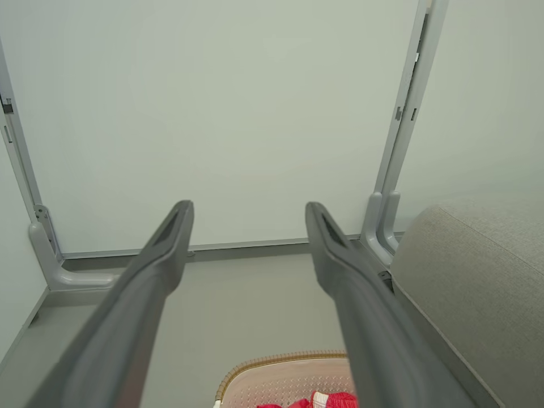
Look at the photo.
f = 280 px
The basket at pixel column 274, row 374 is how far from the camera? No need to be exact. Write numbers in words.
forty-seven centimetres
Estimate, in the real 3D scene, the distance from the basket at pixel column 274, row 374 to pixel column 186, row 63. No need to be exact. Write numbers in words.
sixty-five centimetres
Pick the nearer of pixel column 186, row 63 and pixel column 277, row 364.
pixel column 277, row 364
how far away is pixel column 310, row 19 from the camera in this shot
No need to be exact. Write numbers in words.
sixty-three centimetres
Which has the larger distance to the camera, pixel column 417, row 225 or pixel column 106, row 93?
pixel column 417, row 225
